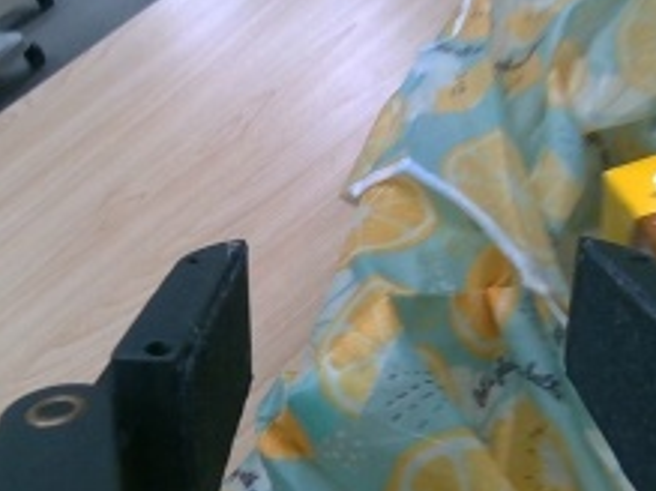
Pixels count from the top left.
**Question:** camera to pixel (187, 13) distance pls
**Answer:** 49.2 centimetres.

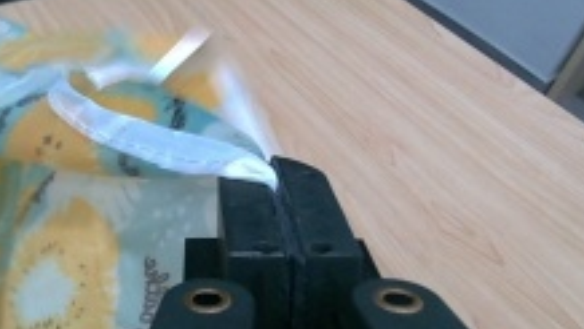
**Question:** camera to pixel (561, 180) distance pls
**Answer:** 46.4 centimetres.

